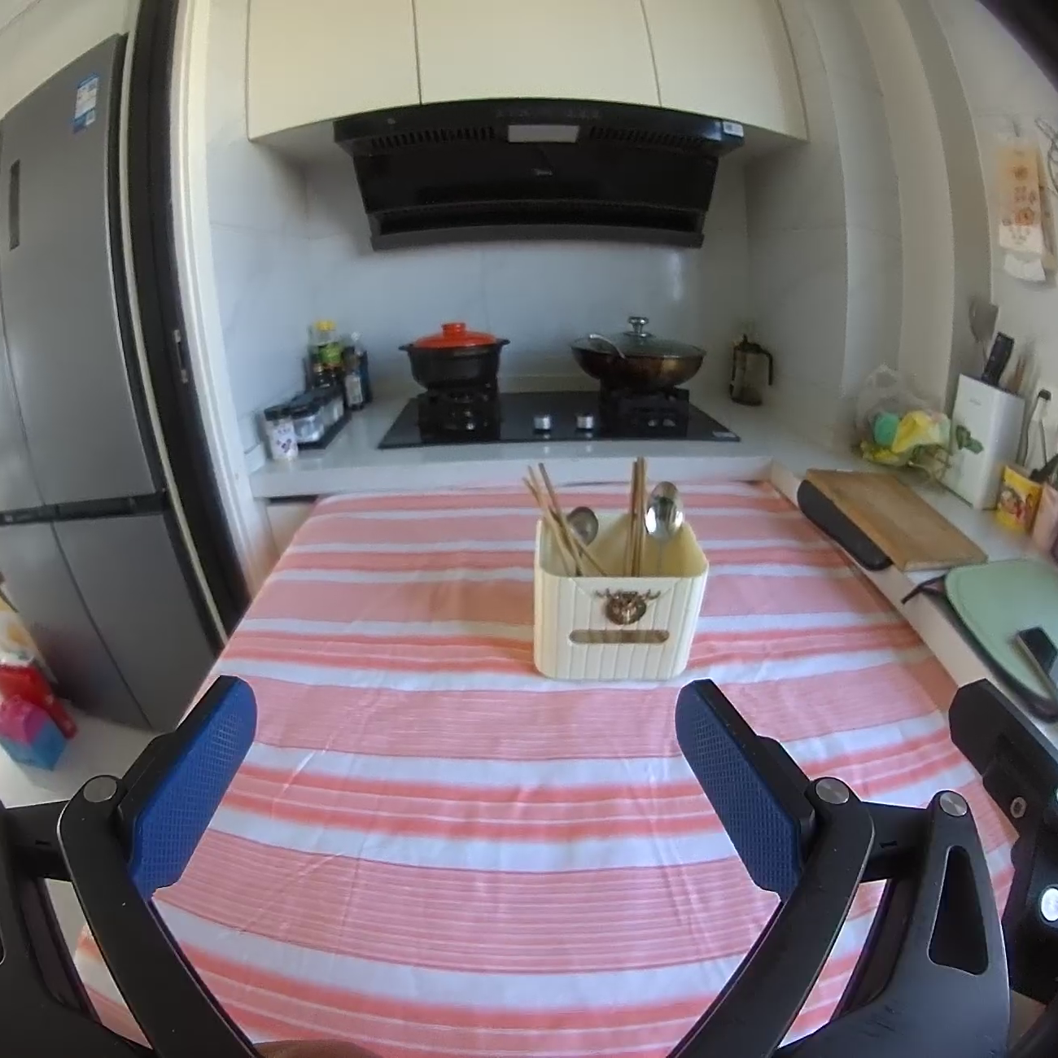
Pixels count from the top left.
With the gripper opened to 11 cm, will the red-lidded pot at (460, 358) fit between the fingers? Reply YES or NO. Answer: NO
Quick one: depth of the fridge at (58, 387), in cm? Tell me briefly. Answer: Seen from the camera, the fridge at (58, 387) lies at a depth of 77.8 cm.
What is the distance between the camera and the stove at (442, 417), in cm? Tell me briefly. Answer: The distance from the camera to the stove at (442, 417) is 107.9 cm.
